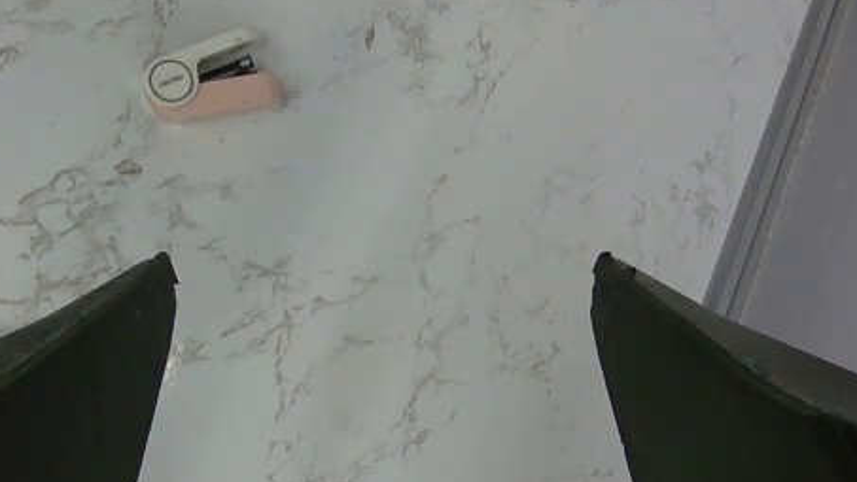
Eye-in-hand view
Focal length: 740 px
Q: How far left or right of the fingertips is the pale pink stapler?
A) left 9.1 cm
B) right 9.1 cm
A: A
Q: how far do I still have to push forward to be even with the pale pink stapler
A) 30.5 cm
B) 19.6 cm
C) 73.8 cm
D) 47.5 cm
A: B
